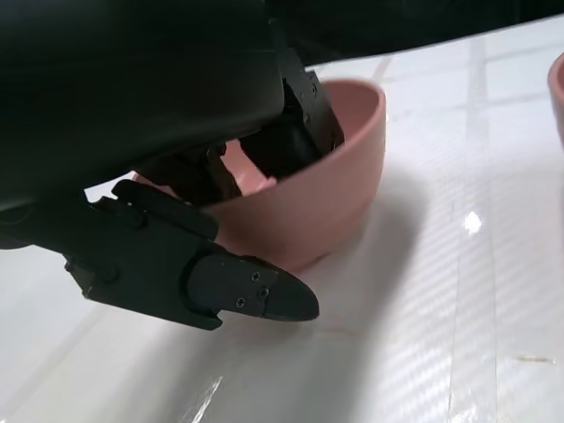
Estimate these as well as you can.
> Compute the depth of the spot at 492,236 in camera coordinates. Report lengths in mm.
Approximately 153 mm.
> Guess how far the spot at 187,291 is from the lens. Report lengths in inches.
Approximately 3.8 in.
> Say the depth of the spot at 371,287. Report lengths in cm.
Depth: 15.1 cm.
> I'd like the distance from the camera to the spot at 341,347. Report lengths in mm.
Maybe 132 mm.
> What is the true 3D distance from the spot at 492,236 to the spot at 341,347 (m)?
Roughly 0.081 m in a straight line.
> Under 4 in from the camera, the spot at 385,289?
No
